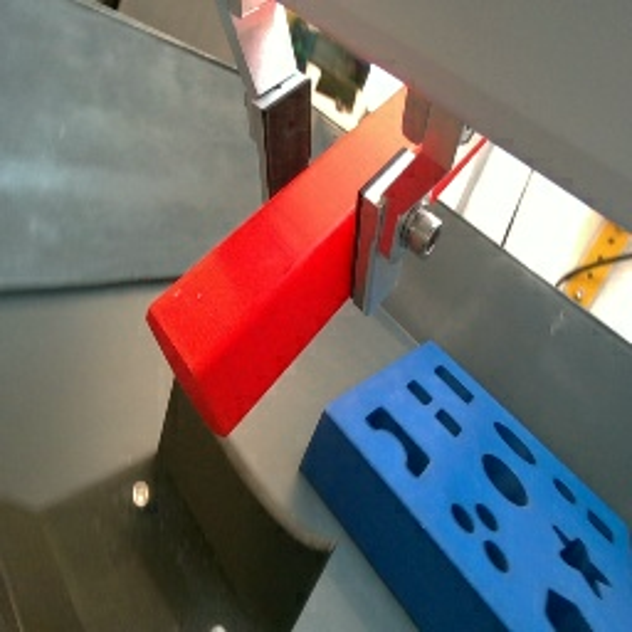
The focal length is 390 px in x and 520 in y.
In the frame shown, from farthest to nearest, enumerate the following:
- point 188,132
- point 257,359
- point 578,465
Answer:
point 578,465, point 188,132, point 257,359

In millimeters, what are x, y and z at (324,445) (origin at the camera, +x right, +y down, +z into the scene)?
(12, 73, 290)

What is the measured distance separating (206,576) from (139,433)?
9.2 cm

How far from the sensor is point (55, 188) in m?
0.324

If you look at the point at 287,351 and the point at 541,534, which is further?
the point at 541,534

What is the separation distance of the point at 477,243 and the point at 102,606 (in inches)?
20.71

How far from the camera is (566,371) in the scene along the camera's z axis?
18.98 inches

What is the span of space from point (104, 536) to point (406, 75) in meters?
0.219

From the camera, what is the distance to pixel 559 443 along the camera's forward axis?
48.2 cm

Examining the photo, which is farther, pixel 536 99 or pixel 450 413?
pixel 450 413

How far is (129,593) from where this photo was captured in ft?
0.627

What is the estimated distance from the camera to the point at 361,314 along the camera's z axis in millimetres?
554

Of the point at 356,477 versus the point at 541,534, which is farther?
the point at 541,534

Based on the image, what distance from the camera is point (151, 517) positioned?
8.71 inches

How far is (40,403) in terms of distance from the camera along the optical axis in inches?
9.67

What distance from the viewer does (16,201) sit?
30.1 cm

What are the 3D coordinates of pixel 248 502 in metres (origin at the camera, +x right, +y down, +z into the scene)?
(-0.032, 0.074, 0.202)

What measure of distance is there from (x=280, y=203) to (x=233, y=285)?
0.027 meters

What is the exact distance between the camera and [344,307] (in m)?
0.546

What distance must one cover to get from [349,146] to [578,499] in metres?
0.372

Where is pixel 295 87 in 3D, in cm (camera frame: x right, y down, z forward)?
(-0.5, -5.9, 13.3)

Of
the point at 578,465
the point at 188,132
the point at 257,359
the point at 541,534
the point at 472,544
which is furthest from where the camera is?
the point at 578,465

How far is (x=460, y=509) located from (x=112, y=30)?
18.07 inches
